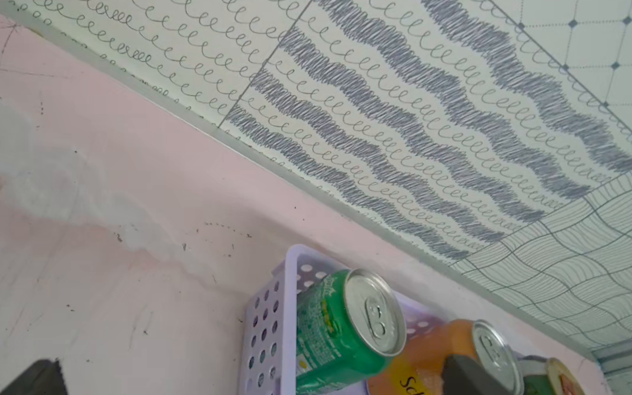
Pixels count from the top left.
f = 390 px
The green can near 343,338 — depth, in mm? Approx. 264mm.
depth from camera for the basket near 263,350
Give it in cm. Approx. 29.8cm.
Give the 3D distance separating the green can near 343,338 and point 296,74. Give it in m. Approx. 0.263m.
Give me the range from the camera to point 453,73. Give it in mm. Approx. 426mm.
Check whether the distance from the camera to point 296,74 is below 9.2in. No.
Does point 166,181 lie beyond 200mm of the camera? Yes.
